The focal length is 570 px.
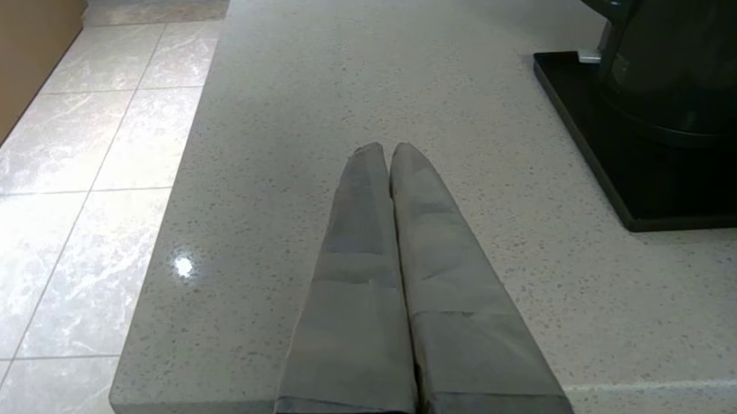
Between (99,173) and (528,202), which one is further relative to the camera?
(99,173)

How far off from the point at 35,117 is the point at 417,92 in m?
2.176

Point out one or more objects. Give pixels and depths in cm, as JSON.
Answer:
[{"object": "tray", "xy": [696, 200], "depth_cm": 44.9}]

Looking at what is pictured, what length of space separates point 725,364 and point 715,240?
11.3cm

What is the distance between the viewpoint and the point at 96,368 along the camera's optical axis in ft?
4.545

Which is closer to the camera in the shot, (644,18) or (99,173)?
(644,18)

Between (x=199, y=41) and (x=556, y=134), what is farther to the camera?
(x=199, y=41)

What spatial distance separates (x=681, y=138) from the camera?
0.499m

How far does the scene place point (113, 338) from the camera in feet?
4.724

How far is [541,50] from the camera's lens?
64.6cm

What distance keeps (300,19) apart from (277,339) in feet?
1.578

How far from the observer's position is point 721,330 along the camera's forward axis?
0.373 metres

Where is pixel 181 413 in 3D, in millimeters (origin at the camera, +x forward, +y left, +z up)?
(341, 112, -124)

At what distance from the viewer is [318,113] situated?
560 millimetres

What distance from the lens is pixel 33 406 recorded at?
51.60 inches

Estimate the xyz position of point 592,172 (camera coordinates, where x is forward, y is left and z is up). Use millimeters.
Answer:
(490, -187, 29)

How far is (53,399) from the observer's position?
4.346 feet

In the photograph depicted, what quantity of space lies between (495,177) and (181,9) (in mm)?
3014
